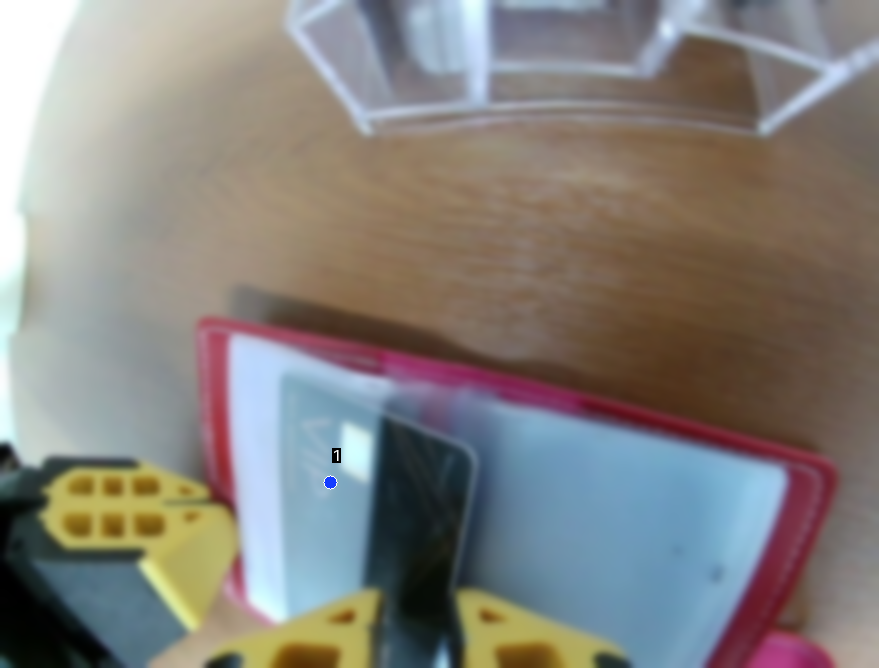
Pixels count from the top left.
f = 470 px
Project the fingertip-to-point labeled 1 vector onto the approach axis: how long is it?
0.8 inches.

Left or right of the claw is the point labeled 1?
Left.

